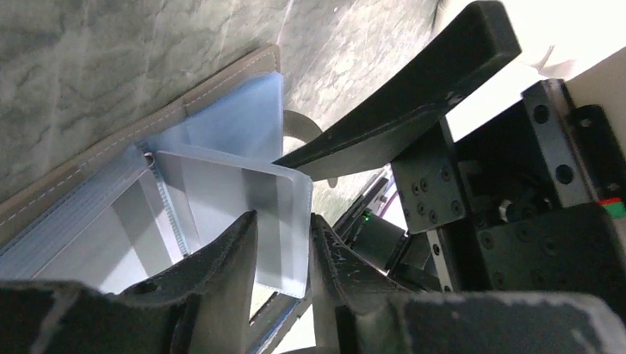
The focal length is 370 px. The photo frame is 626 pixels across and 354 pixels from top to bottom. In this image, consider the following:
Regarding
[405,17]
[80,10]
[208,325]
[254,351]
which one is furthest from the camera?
[254,351]

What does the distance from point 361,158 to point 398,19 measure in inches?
8.29

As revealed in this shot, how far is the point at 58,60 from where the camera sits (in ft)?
0.321

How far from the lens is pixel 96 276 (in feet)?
0.440

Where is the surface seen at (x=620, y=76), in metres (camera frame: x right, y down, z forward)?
(0.085, -0.028, 0.106)

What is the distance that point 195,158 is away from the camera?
5.30 inches

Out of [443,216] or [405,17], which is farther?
[405,17]

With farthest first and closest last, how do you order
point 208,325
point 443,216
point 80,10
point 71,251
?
1. point 443,216
2. point 71,251
3. point 80,10
4. point 208,325

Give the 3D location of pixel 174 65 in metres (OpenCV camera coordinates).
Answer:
(-0.051, -0.041, 0.134)

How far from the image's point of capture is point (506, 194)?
0.482 ft

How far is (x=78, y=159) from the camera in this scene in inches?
4.56

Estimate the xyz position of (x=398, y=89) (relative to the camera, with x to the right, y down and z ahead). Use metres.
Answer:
(0.031, -0.032, 0.138)

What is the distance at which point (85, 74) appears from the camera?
0.348 ft

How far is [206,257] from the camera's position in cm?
9.5

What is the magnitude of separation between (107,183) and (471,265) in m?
0.156

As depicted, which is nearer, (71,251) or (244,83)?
(71,251)

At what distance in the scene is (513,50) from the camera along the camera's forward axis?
112 mm

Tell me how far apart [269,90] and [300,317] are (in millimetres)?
370

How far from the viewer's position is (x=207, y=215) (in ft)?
0.500

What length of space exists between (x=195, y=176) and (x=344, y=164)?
6.6 centimetres

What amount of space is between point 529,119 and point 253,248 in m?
0.110

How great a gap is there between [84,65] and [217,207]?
0.068 m

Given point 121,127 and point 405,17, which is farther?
point 405,17
